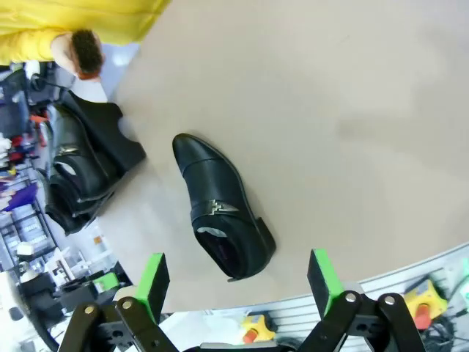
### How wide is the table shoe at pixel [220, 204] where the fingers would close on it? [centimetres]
Roughly 9.9 cm

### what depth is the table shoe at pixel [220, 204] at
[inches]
Roughly 15.8 in

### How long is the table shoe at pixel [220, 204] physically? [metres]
Roughly 0.273 m

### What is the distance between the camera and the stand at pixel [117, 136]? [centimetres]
Roughly 54.5 cm

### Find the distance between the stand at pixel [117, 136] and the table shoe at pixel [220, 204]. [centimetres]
Roughly 30.9 cm

